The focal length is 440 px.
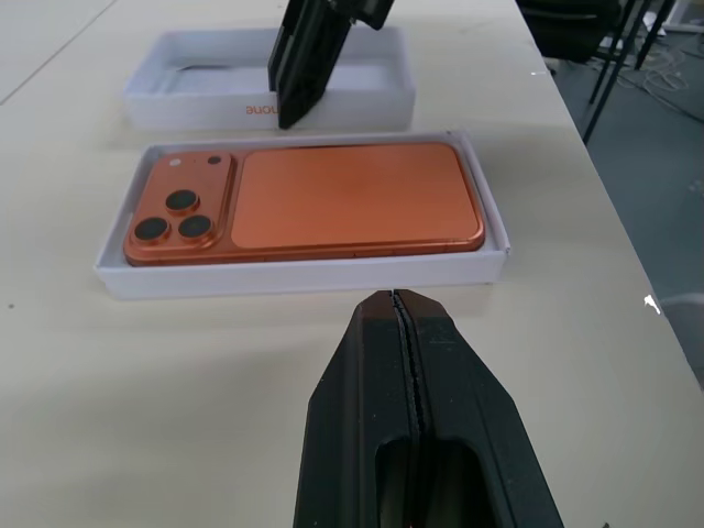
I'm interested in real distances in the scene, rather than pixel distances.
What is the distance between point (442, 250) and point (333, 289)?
0.051 metres

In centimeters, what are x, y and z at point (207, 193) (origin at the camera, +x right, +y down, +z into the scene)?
(-6.7, -3.4, 20.1)

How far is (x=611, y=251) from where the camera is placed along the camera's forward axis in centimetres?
20.8

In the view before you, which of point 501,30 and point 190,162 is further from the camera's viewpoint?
point 501,30

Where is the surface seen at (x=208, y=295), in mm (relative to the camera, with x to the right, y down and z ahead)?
(-64, 13, 195)

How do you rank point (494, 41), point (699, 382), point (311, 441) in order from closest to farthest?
point (311, 441), point (699, 382), point (494, 41)

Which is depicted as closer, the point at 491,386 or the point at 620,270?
the point at 491,386

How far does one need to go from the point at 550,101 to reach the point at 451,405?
0.299 metres

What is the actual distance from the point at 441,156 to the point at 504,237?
0.055 meters

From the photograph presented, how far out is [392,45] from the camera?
30.8 centimetres

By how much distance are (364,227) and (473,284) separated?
0.188 ft

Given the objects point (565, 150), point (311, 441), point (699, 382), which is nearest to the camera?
point (311, 441)

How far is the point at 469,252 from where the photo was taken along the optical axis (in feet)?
0.610

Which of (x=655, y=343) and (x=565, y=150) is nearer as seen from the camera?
(x=655, y=343)

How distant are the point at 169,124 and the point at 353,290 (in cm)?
17.7

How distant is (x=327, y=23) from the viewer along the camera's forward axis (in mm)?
221

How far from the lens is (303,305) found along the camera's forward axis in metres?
0.192

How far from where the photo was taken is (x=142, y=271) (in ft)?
0.597

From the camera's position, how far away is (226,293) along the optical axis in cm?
19.5

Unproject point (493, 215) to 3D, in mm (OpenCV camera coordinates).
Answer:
(66, -24, 201)

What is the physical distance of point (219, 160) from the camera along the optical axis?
21.6 cm

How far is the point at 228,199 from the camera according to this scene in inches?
7.85

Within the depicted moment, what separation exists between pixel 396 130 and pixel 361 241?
12.2cm
